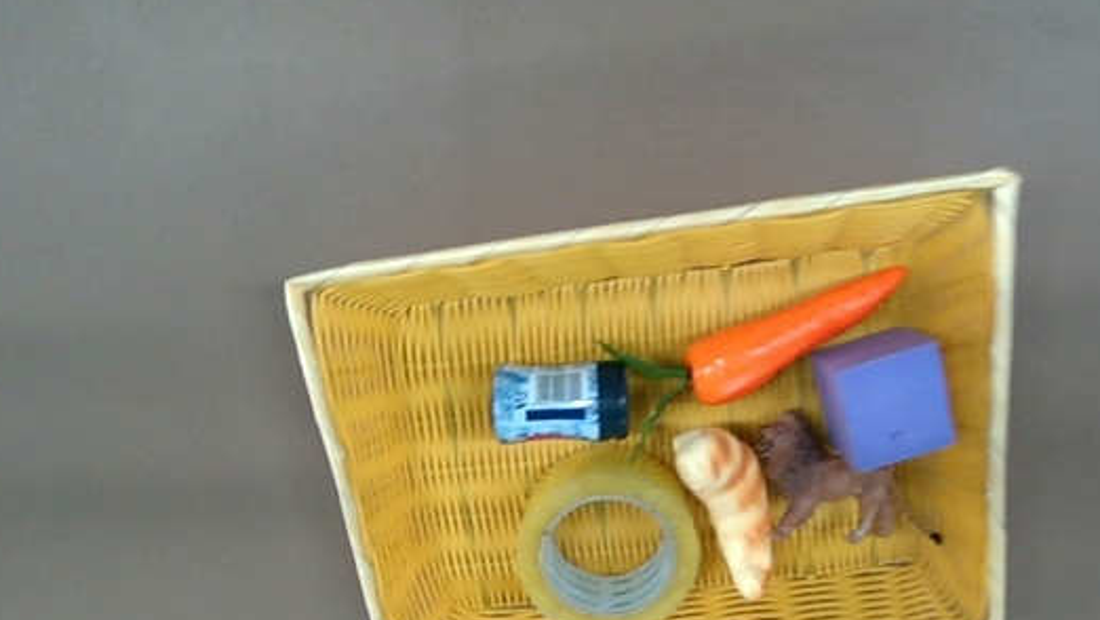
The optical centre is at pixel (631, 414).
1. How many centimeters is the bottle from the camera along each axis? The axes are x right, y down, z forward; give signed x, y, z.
-4.1, -0.6, 46.9
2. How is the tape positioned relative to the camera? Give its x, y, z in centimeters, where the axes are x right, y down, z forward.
-1.1, 8.6, 54.6
